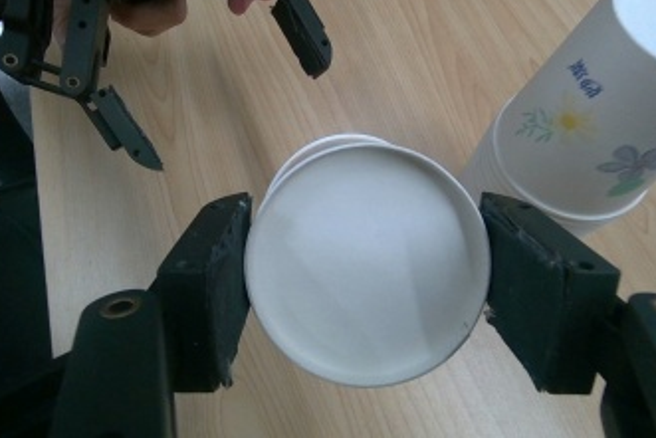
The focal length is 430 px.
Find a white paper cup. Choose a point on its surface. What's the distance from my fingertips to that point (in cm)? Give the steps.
Where the fingertips would meet: pixel (360, 224), depth ≈ 11.2 cm
White paper cup: pixel (369, 254), depth ≈ 8.7 cm
Ahead = object depth - fingertip depth = 8.7 - 11.2 = -2.5 cm
Right of the fingertips ≈ 0.0 cm
Down from the fingertips ≈ 0.5 cm
Total distance = √(ahead² + right² + down²) = √((-2.5)² + 0.0² + 0.5²) = 2.5 cm
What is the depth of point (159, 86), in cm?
34.0
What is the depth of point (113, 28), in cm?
36.6
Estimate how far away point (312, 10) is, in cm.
20.4
